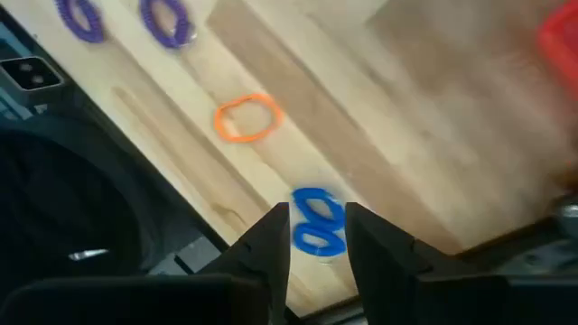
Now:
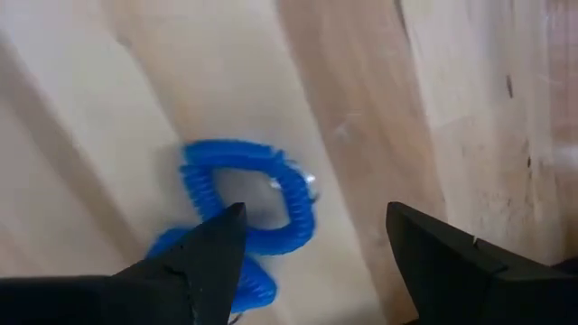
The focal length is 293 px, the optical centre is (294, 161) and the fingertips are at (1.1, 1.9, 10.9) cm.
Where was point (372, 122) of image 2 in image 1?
[363, 167]
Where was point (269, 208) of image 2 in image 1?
[328, 213]
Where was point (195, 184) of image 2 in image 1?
[297, 208]
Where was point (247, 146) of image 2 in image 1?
[312, 189]
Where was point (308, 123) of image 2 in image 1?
[336, 174]
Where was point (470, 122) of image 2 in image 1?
[413, 157]
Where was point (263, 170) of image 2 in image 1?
[320, 198]
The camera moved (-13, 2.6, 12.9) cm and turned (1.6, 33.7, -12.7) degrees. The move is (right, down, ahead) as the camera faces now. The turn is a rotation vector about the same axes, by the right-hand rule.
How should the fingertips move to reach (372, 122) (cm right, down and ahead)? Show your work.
In image 1: (363, 167)
Lens distortion: small
Without the rotation = (363, 167) rotated by (-1.6, -33.7, 12.7) degrees = (182, 171)
Disparity in x = 182 - 372 = -190 px
Pixels from centre = 182 - 294 = -112 px
Depth = (focal length × move right - pixels from centre × move ahead) / disparity = (293 × (-13) - (-112) × 12.9) / (-190) = (-3809 - (-1444.8)) / (-190) = -2364.2 / (-190) = 12.4 cm
Right of the camera = (x - centre x) × depth / focal length = (372 - 294) × 12.4 / 293 = 3.3 cm
Down from the camera = (y - centre y) × depth / focal length = (122 - 161) × 12.4 / 293 = -1.7 cm
From the fingertips = (right, down, depth) - fingertips = (3.3, -1.7, 12.4) - (1.1, 1.9, 10.9) = (2.2, -3.6, 1.5) cm
Between the fingers? no
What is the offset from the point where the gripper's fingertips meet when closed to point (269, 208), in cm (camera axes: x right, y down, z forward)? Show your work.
In image 1: (328, 213)
Lens distortion: small
Without the rotation = (328, 213) rotated by (-1.6, -33.7, 12.7) degrees = (129, 215)
Disparity in x = 129 - 269 = -140 px
Pixels from centre = 129 - 294 = -165 px
Depth = (focal length × move right - pixels from centre × move ahead) / disparity = (293 × (-13) - (-165) × 12.9) / (-140) = (-3809 - (-2128.5)) / (-140) = -1680.5 / (-140) = 12.0 cm
Right of the camera = (x - centre x) × depth / focal length = (269 - 294) × 12.0 / 293 = -1.0 cm
Down from the camera = (y - centre y) × depth / focal length = (208 - 161) × 12.0 / 293 = 1.9 cm
From the fingertips = (right, down, depth) - fingertips = (-1.0, 1.9, 12.0) - (1.1, 1.9, 10.9) = (-2.1, 0.0, 1.1) cm
Between the fingers? maybe
